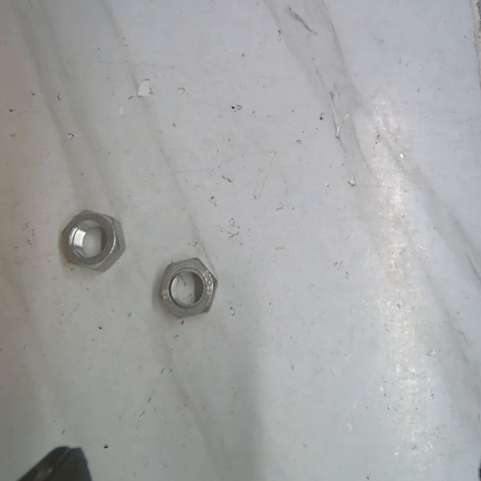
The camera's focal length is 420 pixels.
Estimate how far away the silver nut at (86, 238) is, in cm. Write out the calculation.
True size ≈ 2.7 cm
Edges: (63, 232), (124, 248)
Apparent size = √((124 − 63)² + (248 − 232)²) = 63 px
Depth = focal length × true size / apparent size = 420 × 2.7 / 63 = 18.0 cm
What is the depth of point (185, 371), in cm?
19.3
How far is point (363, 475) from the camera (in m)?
0.195
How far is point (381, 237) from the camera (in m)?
0.212
